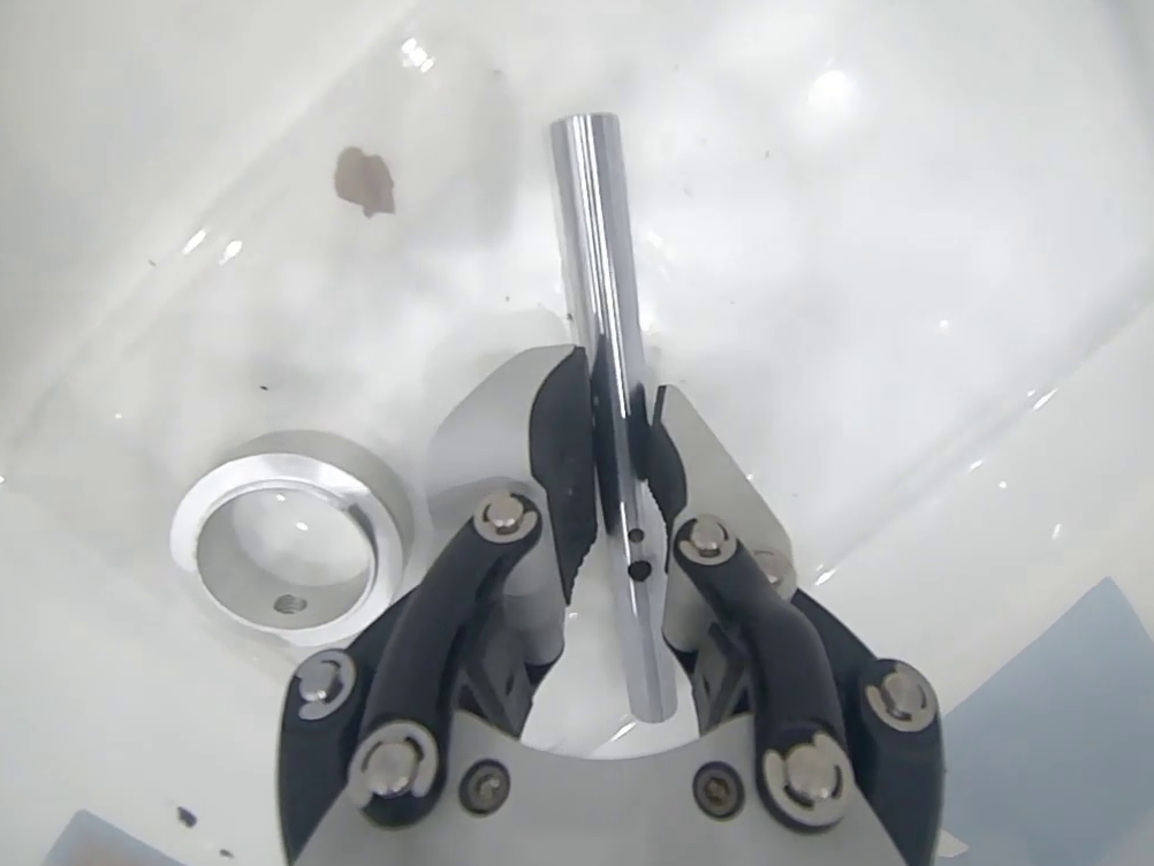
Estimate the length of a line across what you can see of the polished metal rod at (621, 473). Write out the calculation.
Actual size ≈ 15.2 cm
Endpoints: (581, 114), (650, 722)
Size in the image = √((650 − 581)² + (722 − 114)²) = 612 px
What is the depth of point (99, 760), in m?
0.149
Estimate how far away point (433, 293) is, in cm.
12.6
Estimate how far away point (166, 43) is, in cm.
10.3
